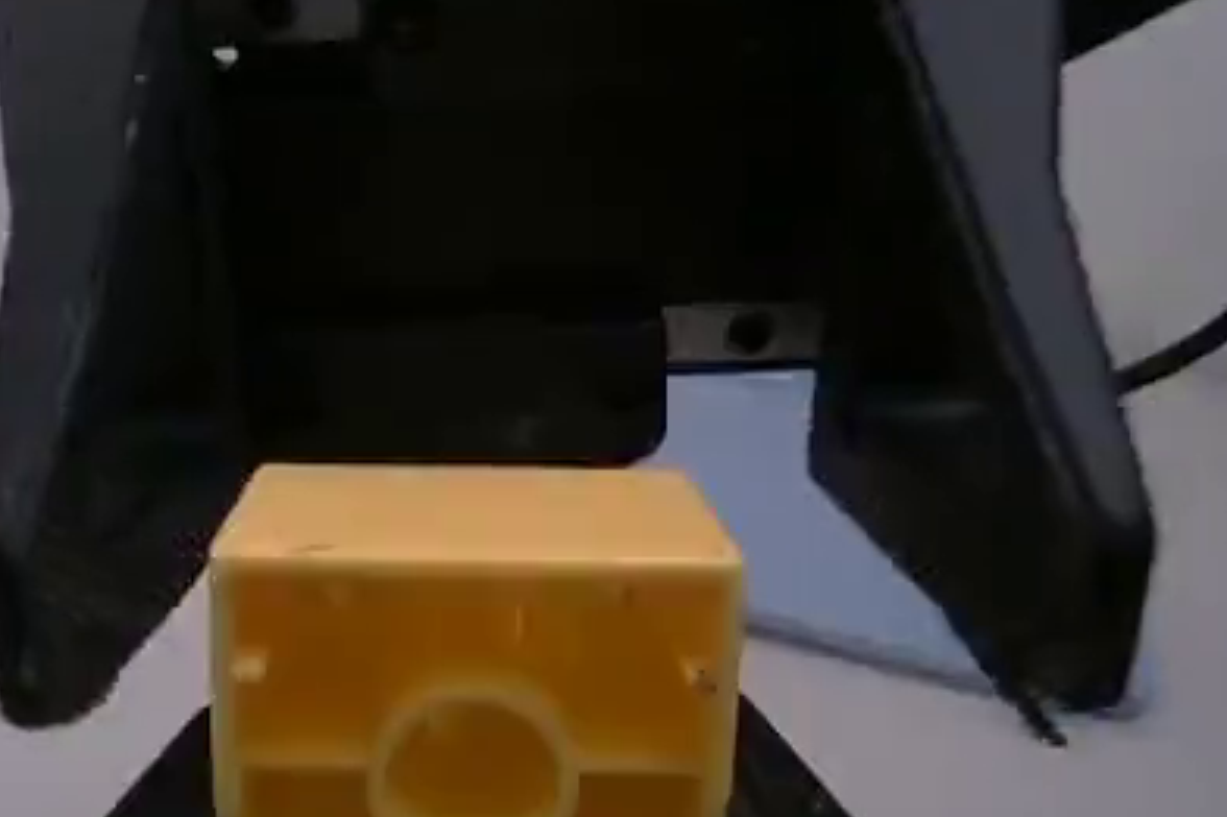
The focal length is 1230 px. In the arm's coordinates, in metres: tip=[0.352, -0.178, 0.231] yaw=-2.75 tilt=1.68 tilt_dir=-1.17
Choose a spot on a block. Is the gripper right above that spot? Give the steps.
Block: at (477, 762)
Where the gripper would land: (474, 762)
Gap right in the image ≈ -0.001 m
Gap up in the image ≈ -0.015 m
Image right, in the arm's axes = (cos(yaw), sin(yaw)) = (cos(-2.75), sin(-2.75)) = (-0.924, -0.382)
Image up, in the arm's axes = (-sin(yaw), cos(yaw)) = (0.382, -0.924)
Move = gap right * image right + gap up * image up = -0.001 * (-0.924, -0.382) + (-0.015) * (0.382, -0.924) = (-0.005, 0.014) m
Target = tip + move = (0.352, -0.178) + (-0.005, 0.014) = (0.347, -0.164) m
Distance to move = sqrt((-0.005)^2 + 0.014^2) = 0.015 m
Lined up (within 0.02 m)? 0.015 < 0.02, so yes
